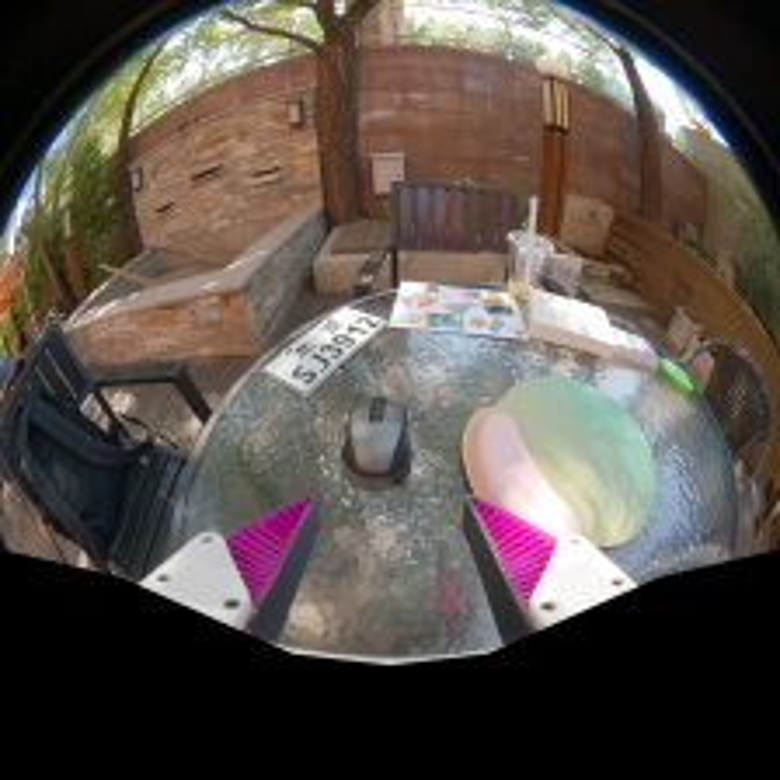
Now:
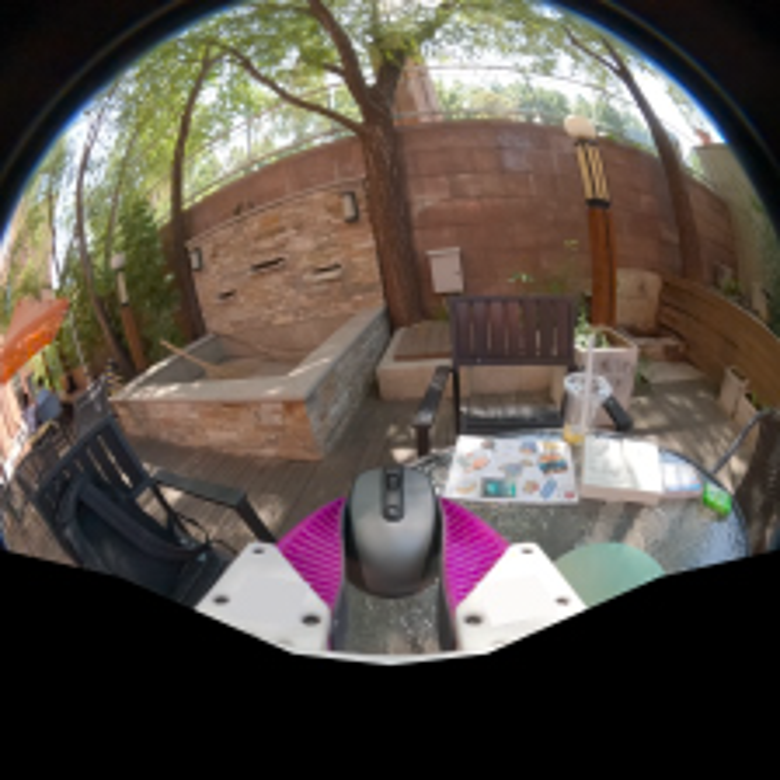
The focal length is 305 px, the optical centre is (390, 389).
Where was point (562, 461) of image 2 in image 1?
[508, 306]
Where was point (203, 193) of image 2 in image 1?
[150, 119]
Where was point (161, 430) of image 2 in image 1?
[103, 352]
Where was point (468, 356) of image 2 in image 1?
[408, 238]
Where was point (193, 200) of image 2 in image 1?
[139, 127]
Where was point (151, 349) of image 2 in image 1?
[91, 277]
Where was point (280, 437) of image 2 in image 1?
[217, 333]
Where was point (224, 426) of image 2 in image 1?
[161, 331]
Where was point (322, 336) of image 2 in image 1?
[257, 237]
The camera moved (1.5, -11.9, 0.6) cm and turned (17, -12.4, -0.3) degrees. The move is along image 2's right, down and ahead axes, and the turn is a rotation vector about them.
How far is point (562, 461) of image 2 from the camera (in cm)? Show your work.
In image 1: (508, 306)
Lens distortion: too large to triangulate
Estimated depth ≈ 43.9 cm
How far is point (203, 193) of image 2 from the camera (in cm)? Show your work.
In image 1: (150, 119)
Lens distortion: too large to triangulate
Estimated depth ≈ 295.0 cm
